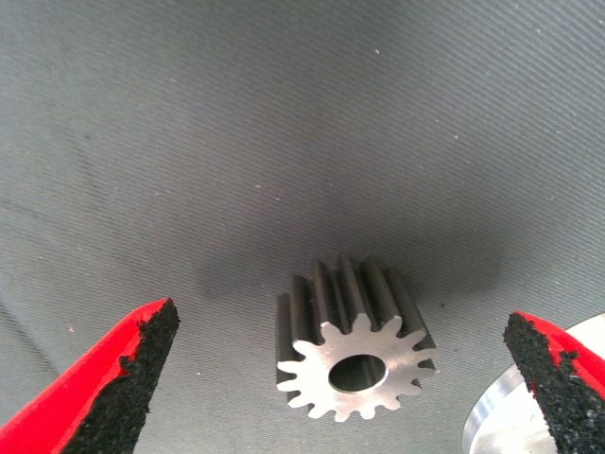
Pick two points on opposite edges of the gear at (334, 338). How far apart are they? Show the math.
Physical size: about 3.7 cm
Endpoints: (277, 338), (431, 338)
Apparent size = 431 - 277 = 154 px
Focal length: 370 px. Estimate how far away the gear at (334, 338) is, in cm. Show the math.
Depth = focal length * physical size / apparent size = 370 * 3.7 / 154 = 8.9 cm
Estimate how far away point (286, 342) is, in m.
0.086
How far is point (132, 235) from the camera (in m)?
0.093
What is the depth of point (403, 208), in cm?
9.7
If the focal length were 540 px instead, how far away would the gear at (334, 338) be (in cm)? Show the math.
Depth = focal length * physical size / apparent size = 540 * 3.7 / 154 = 13.0 cm
